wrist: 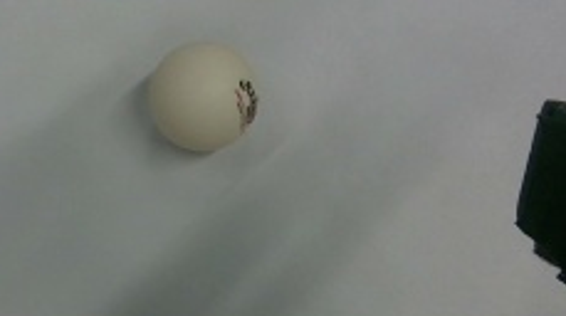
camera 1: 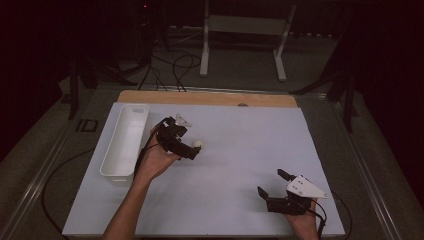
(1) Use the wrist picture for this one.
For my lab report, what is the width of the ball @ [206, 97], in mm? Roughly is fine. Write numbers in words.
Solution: Thirty-nine millimetres.
